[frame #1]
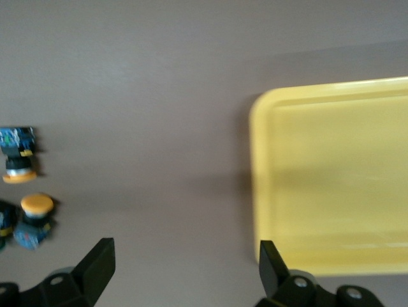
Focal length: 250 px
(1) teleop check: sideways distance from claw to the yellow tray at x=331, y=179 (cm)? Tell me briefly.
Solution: 18.9 centimetres to the right, more or less.
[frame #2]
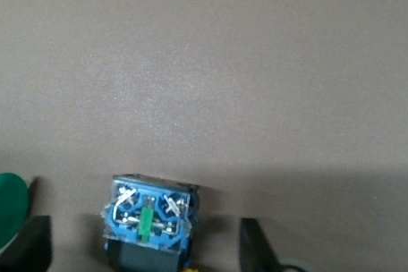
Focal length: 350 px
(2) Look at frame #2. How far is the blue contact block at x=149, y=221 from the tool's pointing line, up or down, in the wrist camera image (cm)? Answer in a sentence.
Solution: Offset is 1.6 centimetres up.
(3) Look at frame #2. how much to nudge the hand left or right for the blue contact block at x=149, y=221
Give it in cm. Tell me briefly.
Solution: Estimate: 0.2 centimetres to the right.
